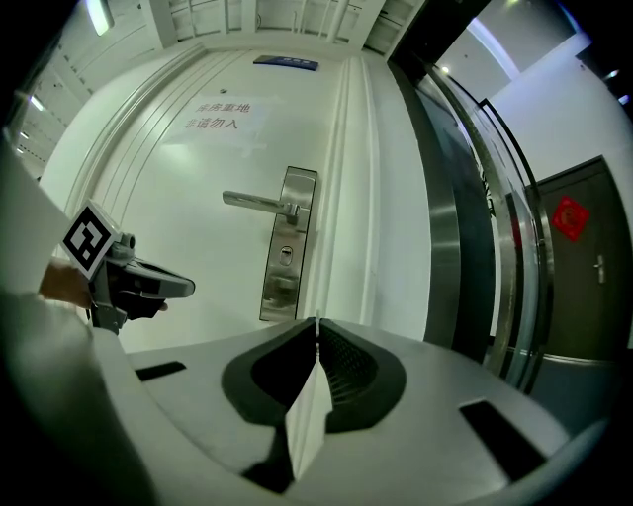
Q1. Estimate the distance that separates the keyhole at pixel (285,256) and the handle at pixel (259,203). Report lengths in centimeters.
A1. 10.9 centimetres

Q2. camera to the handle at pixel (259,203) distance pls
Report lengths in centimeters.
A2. 22.6 centimetres

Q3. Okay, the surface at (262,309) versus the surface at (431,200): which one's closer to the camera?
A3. The surface at (262,309)

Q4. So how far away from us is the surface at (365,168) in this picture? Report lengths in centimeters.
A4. 29.9 centimetres

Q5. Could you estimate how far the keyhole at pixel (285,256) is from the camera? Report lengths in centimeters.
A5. 28.1 centimetres

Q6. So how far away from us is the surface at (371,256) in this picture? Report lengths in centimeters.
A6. 26.8 centimetres

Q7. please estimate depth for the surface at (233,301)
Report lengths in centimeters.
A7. 26.0 centimetres

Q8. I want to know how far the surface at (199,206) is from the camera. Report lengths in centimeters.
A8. 26.8 centimetres

